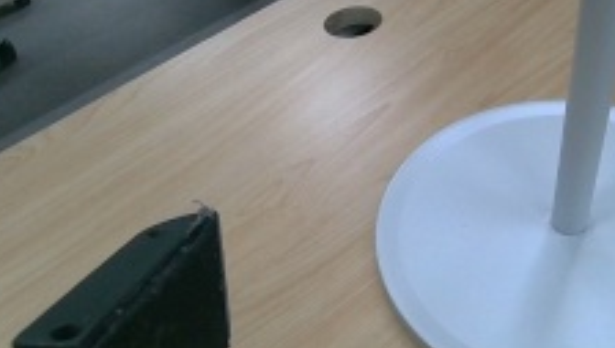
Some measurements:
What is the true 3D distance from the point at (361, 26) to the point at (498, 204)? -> around 23.7 cm
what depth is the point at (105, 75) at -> around 168.6 cm
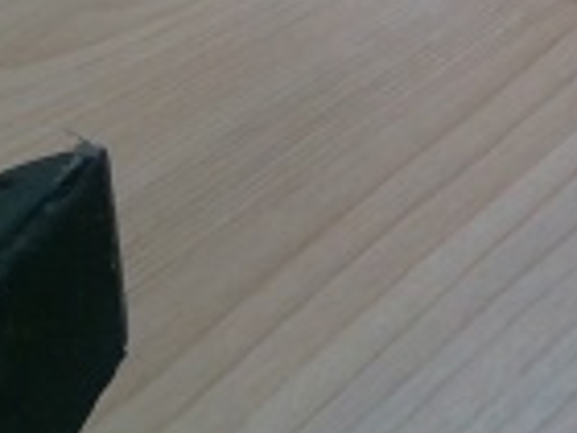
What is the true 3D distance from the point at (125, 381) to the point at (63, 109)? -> around 7.9 cm
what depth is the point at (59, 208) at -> around 8.5 cm
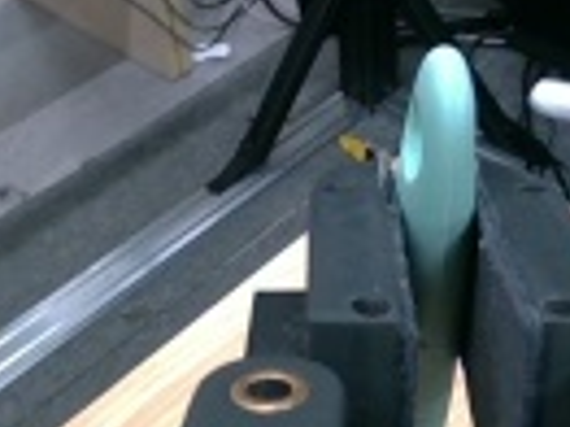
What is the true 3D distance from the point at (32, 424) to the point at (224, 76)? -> around 81.2 cm
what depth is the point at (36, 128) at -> around 177.9 cm
